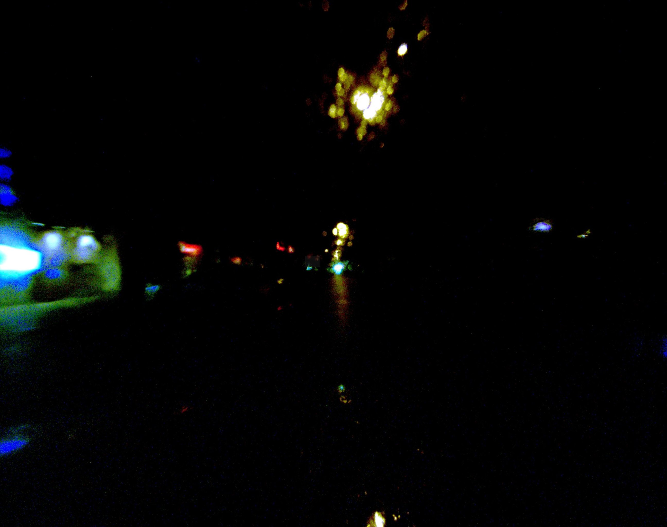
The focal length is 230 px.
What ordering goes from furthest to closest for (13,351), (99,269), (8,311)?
(99,269), (8,311), (13,351)

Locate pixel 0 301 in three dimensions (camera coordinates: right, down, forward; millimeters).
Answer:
(-10952, 1171, 7669)

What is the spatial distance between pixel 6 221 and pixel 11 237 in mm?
1204

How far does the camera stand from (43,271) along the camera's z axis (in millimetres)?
8511

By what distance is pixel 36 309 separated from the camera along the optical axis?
26.2 ft

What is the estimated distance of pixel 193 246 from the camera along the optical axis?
17705 mm

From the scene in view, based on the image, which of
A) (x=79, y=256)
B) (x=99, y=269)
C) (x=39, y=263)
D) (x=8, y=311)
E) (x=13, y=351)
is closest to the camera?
(x=13, y=351)

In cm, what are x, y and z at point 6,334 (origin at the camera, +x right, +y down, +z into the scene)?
(-748, 154, 533)

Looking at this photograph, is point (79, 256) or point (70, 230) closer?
point (70, 230)

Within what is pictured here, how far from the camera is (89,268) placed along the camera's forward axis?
1016cm

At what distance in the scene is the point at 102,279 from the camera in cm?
1060

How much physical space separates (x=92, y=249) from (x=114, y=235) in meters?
0.99

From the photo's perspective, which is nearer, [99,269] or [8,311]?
[8,311]

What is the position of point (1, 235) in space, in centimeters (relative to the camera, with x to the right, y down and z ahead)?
(-1099, -101, 773)

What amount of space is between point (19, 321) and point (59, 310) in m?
1.54

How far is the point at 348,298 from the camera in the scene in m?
11.9

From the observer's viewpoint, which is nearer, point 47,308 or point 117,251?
point 47,308

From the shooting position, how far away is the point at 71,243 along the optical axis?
9378 millimetres

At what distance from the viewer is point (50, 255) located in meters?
8.70

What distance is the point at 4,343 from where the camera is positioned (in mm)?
4787

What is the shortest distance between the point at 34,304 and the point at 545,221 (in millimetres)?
20479

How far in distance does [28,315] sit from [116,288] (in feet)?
11.9

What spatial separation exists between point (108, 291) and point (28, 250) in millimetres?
2897
